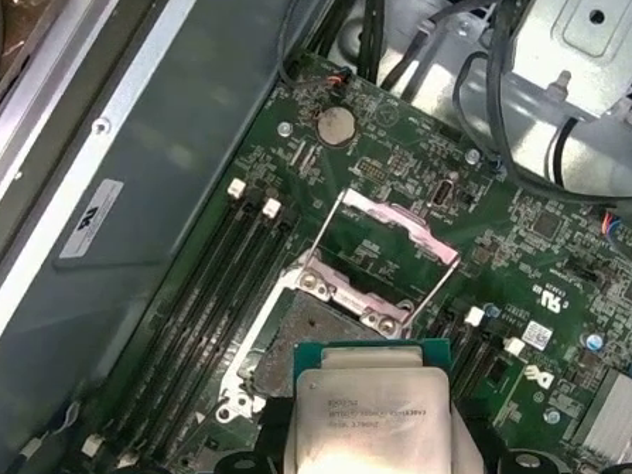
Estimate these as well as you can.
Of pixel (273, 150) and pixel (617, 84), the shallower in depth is pixel (617, 84).
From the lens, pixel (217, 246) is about 300 mm away.
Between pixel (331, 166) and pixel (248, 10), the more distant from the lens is pixel (331, 166).
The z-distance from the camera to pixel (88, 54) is 153 mm.
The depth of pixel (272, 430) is 136 mm.
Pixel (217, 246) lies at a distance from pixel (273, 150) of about 59 mm.
